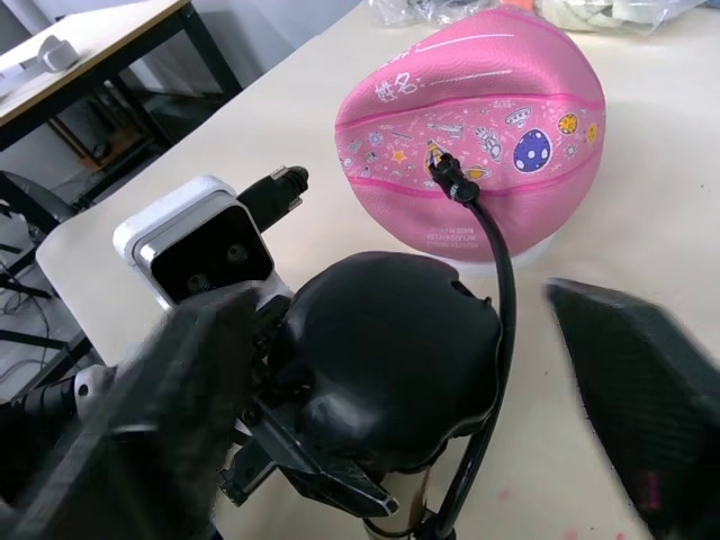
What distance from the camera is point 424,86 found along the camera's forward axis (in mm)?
266

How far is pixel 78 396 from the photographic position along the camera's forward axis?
24.8cm

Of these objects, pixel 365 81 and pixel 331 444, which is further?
pixel 365 81

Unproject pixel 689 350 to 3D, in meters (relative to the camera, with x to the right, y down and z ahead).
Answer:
(0.049, 0.013, 0.064)

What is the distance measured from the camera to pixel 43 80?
118.9cm

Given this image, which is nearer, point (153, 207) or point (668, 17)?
point (153, 207)

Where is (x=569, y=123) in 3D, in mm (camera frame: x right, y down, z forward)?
(110, -75, 227)

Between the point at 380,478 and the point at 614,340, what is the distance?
0.208 feet

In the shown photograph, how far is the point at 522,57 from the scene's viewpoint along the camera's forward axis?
23.5cm

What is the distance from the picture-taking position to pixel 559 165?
0.233m

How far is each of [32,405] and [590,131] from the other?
0.347 meters

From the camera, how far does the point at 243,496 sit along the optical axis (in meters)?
0.160

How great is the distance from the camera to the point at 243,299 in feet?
0.287

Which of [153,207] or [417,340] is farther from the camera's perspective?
[153,207]

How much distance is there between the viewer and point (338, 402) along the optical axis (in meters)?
0.087

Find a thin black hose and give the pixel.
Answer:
(501,281)

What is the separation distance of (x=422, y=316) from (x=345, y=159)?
234mm

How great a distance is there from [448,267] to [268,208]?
0.355 feet
